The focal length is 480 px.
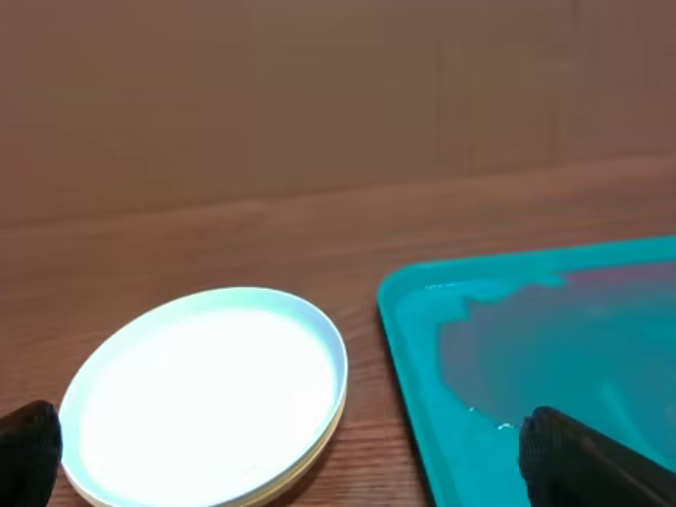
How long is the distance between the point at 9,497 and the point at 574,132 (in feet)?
2.200

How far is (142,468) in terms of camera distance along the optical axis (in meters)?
0.263

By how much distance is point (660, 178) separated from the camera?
55.8 cm

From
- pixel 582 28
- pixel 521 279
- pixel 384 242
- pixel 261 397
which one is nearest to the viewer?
pixel 261 397

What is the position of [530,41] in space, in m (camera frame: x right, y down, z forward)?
(0.215, -0.239, 0.559)

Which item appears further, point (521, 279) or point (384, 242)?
point (384, 242)

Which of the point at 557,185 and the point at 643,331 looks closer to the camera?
the point at 643,331

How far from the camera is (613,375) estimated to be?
1.020ft

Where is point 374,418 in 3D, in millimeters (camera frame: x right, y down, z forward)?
(22, 102, 296)

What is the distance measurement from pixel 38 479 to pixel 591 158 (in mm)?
672

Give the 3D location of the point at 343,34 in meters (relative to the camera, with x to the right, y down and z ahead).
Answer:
(0.005, -0.244, 0.535)

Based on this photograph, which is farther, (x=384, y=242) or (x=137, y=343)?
(x=384, y=242)

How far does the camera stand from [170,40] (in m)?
0.519

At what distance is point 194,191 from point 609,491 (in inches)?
23.22

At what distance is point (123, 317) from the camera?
405 millimetres

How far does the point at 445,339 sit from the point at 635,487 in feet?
0.929

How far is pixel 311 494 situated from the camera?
0.832 ft

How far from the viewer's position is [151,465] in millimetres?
265

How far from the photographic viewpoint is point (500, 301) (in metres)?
0.385

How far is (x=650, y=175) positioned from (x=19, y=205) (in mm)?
775

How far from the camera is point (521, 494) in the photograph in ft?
0.808

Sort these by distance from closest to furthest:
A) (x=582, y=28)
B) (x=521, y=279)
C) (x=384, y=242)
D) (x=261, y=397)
(x=261, y=397) → (x=521, y=279) → (x=384, y=242) → (x=582, y=28)

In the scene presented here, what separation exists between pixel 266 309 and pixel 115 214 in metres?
0.358
